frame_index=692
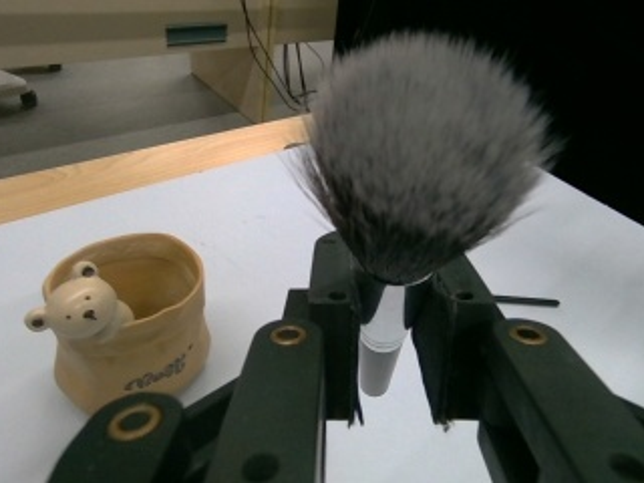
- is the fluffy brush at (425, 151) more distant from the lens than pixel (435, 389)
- no
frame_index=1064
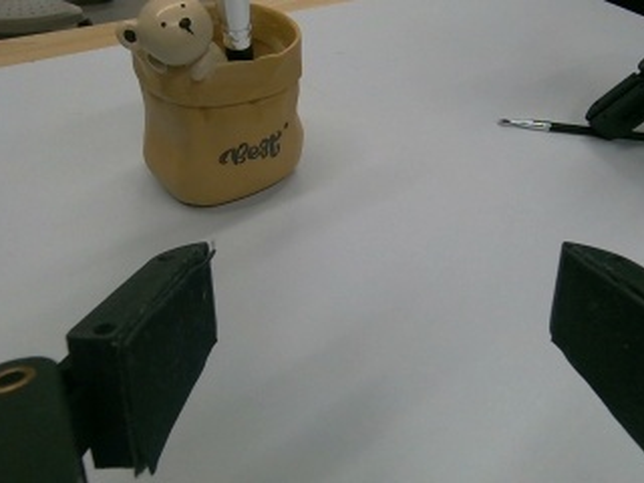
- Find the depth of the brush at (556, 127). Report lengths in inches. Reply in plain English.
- It's 12.2 inches away.
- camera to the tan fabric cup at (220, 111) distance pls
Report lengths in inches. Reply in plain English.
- It's 7.7 inches away.
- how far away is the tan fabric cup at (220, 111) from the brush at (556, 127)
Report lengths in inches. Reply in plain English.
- Somewhere around 9.6 inches.
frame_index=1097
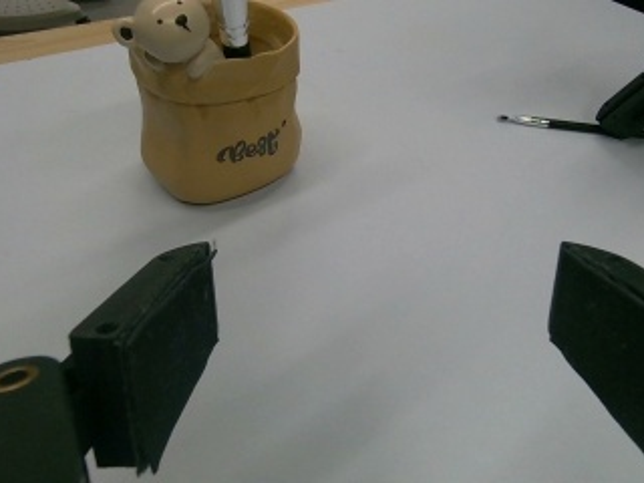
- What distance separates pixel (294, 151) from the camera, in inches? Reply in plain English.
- 9.6 inches or so.
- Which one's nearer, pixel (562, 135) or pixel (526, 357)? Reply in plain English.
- Pixel (526, 357) is closer.
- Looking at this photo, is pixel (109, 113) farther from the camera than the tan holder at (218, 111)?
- yes
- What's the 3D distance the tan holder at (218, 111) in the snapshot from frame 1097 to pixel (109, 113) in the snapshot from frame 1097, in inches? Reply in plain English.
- ~5.2 inches
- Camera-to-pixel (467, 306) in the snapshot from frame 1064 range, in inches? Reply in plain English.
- Around 8.0 inches.
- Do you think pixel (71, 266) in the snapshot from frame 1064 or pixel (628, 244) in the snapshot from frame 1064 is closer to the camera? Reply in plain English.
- I'd say pixel (71, 266) in the snapshot from frame 1064.
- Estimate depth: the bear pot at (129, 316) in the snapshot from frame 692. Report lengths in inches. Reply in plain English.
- 8.5 inches or so.
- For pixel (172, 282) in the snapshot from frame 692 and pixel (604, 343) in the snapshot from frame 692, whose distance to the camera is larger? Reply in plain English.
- Pixel (604, 343) in the snapshot from frame 692 lies farther out.
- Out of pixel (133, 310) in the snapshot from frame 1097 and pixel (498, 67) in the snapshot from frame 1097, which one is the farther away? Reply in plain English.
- My answer is pixel (498, 67) in the snapshot from frame 1097.
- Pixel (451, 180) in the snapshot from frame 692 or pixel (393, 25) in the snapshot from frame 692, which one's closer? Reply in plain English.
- Looks like pixel (451, 180) in the snapshot from frame 692.
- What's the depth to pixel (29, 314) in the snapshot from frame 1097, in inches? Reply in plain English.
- Its depth is about 7.4 inches.
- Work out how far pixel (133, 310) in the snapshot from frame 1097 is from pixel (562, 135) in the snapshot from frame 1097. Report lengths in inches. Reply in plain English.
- ~12.6 inches
